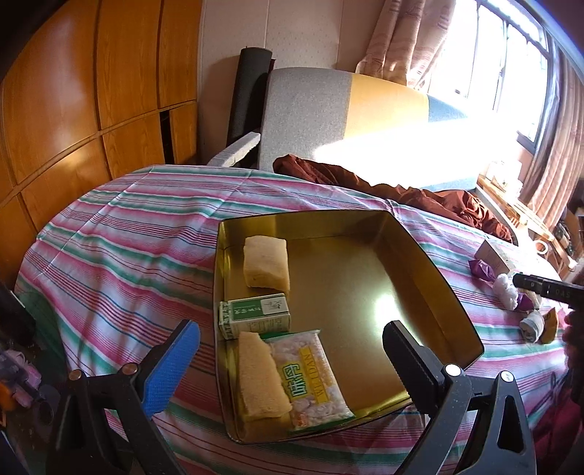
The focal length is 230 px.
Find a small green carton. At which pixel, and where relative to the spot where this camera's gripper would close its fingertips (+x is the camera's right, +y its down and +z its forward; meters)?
(254, 316), offset (-0.036, 0.026, 0.086)

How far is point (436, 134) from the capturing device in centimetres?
77.0

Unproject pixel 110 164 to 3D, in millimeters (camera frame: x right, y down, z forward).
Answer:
(-698, -353, 603)

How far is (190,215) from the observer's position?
386mm

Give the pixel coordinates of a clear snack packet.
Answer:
(312, 375)

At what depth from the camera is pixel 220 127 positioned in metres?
1.155

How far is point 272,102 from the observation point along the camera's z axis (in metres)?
0.845

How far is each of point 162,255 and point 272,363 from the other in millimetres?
251

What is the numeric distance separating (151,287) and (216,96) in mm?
1279

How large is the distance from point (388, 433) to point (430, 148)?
43.03 inches

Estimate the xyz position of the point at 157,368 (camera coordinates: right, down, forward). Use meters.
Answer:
(-0.050, 0.042, 0.065)

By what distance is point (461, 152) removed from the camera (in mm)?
778

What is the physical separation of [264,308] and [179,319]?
4.26 inches

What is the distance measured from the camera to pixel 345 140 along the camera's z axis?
2.893ft

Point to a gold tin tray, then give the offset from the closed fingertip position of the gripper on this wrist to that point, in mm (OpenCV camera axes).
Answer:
(431, 270), offset (195, -14, 134)

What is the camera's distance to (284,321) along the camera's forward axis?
22.2 centimetres

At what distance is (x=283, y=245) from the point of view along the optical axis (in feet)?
0.974

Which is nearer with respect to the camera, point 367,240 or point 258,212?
point 367,240

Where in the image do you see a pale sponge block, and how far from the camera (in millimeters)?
(266,261), 271 millimeters

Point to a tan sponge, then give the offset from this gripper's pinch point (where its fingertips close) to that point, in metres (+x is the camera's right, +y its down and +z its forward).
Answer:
(261,375), offset (-0.021, 0.054, 0.018)

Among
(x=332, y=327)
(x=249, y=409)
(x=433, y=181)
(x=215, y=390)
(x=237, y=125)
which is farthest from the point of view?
(x=237, y=125)

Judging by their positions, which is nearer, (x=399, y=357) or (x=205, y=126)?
(x=399, y=357)
